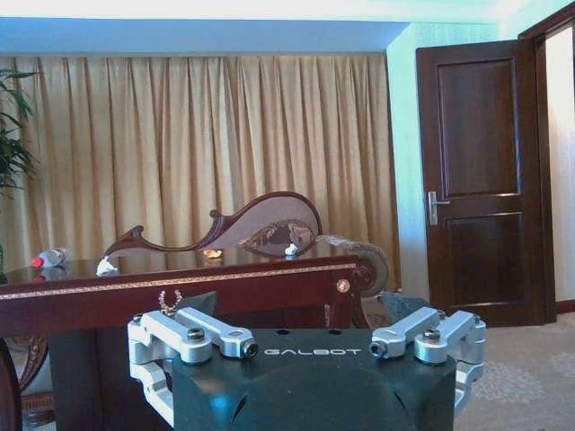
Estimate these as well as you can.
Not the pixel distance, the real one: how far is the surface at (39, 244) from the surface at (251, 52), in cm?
roughly 249.7 cm
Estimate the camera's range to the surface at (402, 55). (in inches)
roughly 106.8 in
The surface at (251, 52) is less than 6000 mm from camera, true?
yes
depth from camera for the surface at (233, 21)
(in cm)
roughly 242.3 cm
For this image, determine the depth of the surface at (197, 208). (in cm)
roughly 317.9 cm
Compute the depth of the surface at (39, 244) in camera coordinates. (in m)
roughly 2.975 m
